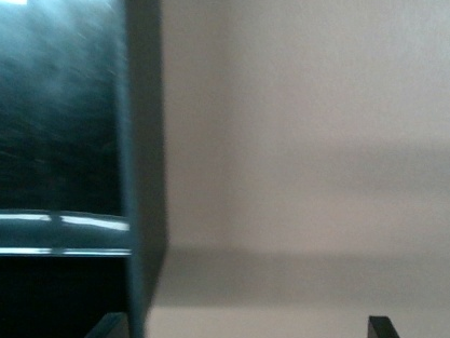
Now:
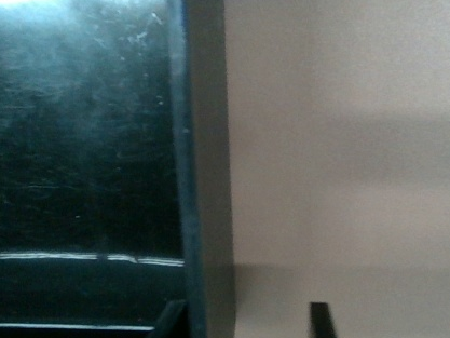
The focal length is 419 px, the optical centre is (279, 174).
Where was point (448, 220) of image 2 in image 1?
[329, 172]
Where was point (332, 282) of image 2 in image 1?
[241, 221]
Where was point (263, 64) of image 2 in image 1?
[186, 45]
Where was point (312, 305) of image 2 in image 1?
on the gripper
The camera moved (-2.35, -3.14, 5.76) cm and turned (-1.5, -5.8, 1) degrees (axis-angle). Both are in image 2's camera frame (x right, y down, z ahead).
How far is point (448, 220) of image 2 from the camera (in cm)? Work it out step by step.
Same point in image 1: (329, 172)
Lens distortion: small
Corrected for the turn = (329, 172) rotated by (1.5, 5.8, -1) degrees = (373, 160)
Disparity in x = 373 - 448 = -75 px
Pixels from centre = 373 - 279 = 94 px
Depth = (focal length × move right - pixels from centre × move ahead) / disparity = (419 × (-2.35) - 94 × 5.76) / (-75) = (-984.65 - 541.44) / (-75) = -1526.09 / (-75) = 20.3 cm
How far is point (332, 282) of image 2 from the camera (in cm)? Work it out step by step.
Same point in image 1: (241, 221)
Lens distortion: small
Corrected for the turn = (241, 221) rotated by (1.5, 5.8, -1) degrees = (284, 210)
Disparity in y = 210 - 282 = -72 px
Pixels from centre = 210 - 174 = 36 px
Depth = (focal length × move down - pixels from centre × move ahead) / disparity = (419 × (-3.14) - 36 × 5.76) / (-72) = (-1315.66 - 207.36) / (-72) = -1523.02 / (-72) = 21.2 cm
